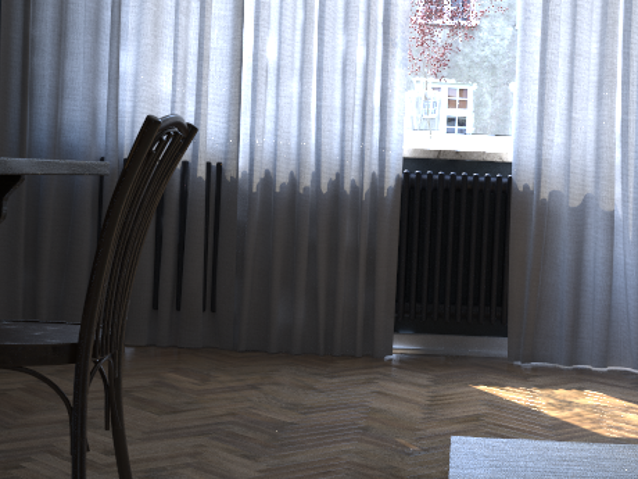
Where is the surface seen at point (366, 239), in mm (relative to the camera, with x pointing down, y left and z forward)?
(0, -190, 4851)

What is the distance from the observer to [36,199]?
16.6 feet

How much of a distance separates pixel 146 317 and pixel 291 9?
1.34 meters

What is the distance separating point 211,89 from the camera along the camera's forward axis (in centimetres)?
495

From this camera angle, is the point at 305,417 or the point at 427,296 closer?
the point at 305,417

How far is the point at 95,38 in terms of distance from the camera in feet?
16.3

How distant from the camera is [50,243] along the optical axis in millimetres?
5032

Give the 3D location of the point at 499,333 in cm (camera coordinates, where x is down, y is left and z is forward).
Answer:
(39, -74, 501)

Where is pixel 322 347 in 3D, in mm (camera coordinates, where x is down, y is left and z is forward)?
(425, -17, 4877)

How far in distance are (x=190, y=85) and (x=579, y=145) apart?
156 centimetres

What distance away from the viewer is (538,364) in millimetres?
4819

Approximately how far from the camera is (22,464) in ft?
9.95

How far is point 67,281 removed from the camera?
502 centimetres

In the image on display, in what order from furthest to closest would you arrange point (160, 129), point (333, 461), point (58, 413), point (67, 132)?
point (67, 132) > point (58, 413) > point (333, 461) > point (160, 129)

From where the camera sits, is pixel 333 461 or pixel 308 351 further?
pixel 308 351

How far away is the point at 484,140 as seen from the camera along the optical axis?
516 cm

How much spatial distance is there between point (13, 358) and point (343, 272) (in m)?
2.70

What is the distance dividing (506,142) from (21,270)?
6.66 ft

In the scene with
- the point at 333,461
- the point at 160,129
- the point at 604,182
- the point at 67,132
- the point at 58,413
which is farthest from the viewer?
the point at 67,132

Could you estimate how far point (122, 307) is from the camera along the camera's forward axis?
96.3 inches

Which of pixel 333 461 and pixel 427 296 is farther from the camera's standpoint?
pixel 427 296

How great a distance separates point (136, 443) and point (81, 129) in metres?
2.01

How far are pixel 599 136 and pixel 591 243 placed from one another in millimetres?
423
